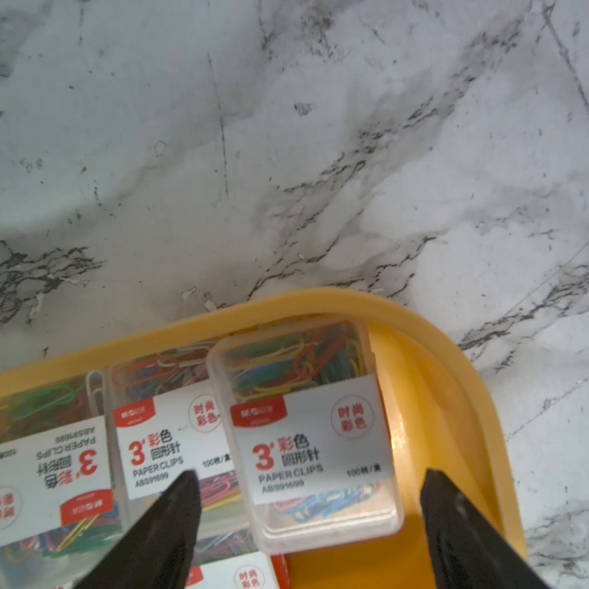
- the neighbour at (x=170, y=443) left-right relation to gripper: left
- TCP to the neighbour at (x=170, y=443) along tool axis (metres): 0.019
